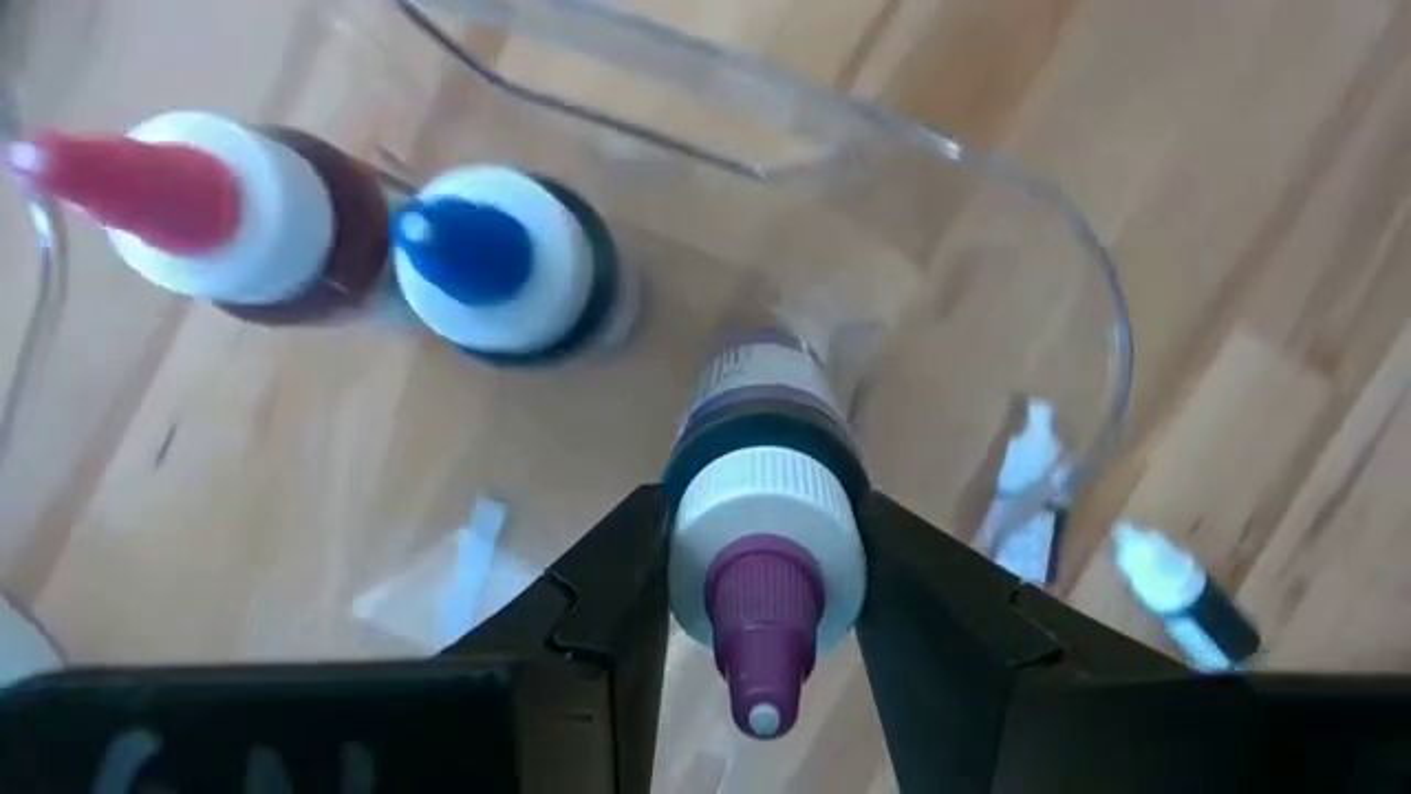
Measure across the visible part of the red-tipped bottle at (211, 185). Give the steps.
Actual size: about 3.0 cm
Opposite edges: (189, 294), (225, 119)
Size in pixels = sqrt((225 - 189)^2 + (294 - 119)^2) = 179 px
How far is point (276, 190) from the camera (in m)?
0.115
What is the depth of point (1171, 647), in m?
0.223
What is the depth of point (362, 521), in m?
0.220
